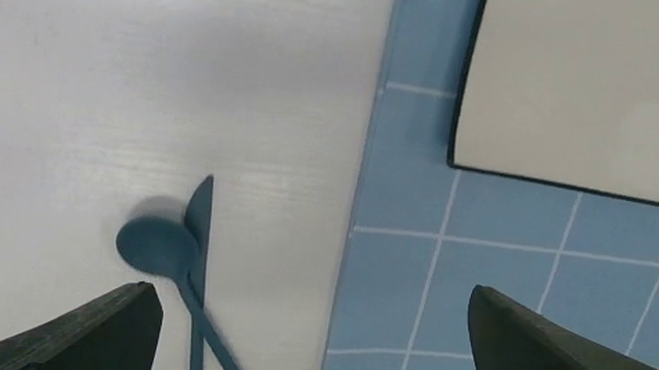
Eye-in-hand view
the spoon at (158, 247) approach-axis distance ahead of gripper (inches) ... 4
the spoon at (158, 247) offset from gripper (L/R) (inches) ... 4 left
